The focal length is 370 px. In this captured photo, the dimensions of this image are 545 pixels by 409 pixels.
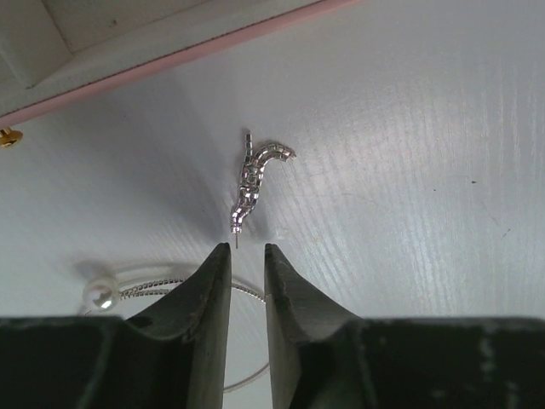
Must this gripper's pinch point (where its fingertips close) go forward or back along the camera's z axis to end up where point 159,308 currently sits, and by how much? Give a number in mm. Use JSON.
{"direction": "back", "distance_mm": 69}

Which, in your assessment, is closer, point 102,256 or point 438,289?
point 102,256

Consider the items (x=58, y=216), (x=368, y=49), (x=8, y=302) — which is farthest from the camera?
(x=8, y=302)

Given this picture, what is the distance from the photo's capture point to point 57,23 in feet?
0.310

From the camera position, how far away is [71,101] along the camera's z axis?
0.276 feet

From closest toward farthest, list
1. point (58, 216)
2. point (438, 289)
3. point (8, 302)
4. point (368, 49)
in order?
1. point (368, 49)
2. point (58, 216)
3. point (8, 302)
4. point (438, 289)

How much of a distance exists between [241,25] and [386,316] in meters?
0.169

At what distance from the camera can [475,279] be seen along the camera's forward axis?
0.189 m

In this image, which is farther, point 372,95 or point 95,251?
point 95,251

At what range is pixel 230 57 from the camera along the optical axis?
110 millimetres

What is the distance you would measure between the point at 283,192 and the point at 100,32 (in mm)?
81

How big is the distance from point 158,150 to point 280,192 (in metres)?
0.048

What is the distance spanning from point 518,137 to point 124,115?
142 mm

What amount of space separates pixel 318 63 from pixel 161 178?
0.220ft

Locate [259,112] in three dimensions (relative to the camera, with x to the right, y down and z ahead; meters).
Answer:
(-0.005, -0.031, 0.122)

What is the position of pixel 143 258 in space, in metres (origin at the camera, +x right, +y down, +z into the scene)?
(-0.056, 0.023, 0.154)

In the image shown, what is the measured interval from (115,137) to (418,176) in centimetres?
11.3

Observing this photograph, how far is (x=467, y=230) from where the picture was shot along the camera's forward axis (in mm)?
167

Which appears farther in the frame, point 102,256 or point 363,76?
point 102,256

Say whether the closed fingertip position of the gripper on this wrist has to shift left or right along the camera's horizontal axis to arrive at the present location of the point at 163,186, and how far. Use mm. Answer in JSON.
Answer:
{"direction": "left", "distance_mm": 30}

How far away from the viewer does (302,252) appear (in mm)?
163

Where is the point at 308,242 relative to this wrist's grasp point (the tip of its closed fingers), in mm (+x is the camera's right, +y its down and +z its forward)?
(26, -2, 11)

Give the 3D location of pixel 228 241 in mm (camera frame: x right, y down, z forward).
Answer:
(-19, 16, 154)

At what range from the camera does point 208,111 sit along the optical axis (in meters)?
0.119

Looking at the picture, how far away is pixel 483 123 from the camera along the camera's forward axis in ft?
0.444

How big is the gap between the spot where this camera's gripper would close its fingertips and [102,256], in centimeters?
6.1

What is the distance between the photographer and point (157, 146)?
12.4 cm
